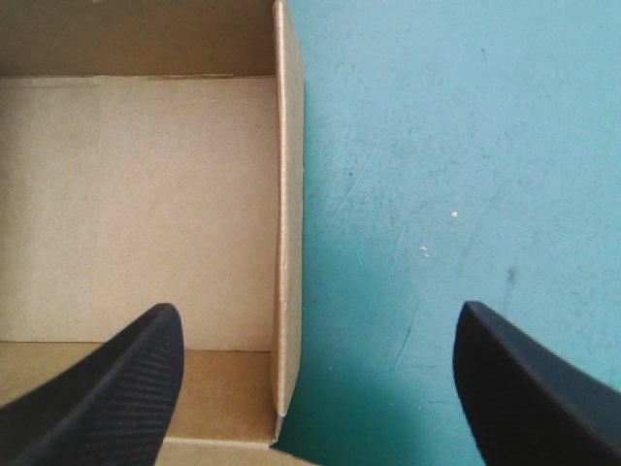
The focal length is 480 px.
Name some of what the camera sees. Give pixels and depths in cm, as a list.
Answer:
- tray floor (137,204): 31.9 cm

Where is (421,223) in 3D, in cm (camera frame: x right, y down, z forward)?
(7.2, 0.9, 30.8)

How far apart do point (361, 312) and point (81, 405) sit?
24.3cm

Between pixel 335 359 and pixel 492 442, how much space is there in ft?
0.691

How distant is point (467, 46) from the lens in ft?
1.032

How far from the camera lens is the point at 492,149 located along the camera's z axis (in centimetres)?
30.9

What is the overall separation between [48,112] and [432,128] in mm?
257

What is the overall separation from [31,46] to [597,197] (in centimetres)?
34.7

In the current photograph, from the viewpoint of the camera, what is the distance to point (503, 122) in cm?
30.9

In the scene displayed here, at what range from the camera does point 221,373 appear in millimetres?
273

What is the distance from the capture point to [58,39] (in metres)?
0.260

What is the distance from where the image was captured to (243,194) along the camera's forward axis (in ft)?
1.034

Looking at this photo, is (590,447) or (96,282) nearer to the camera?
(590,447)

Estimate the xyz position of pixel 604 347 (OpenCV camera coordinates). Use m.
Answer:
(0.181, 0.084, 0.296)

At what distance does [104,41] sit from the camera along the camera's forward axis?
0.261 metres

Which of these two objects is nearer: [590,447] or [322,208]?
[590,447]

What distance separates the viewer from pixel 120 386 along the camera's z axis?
0.288 feet

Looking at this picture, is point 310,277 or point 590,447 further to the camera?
point 310,277
